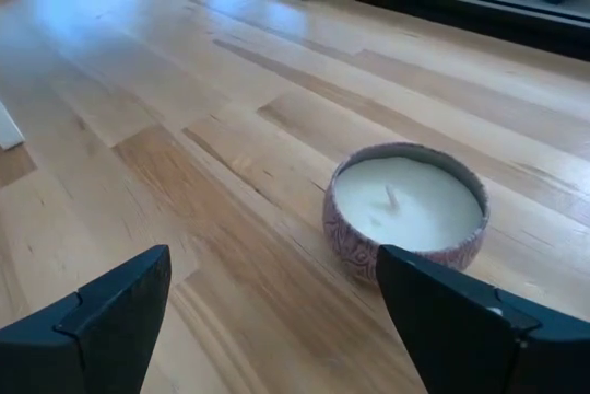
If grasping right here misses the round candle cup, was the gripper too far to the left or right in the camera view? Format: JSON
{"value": "left"}
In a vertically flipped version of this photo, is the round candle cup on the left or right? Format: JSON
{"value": "right"}
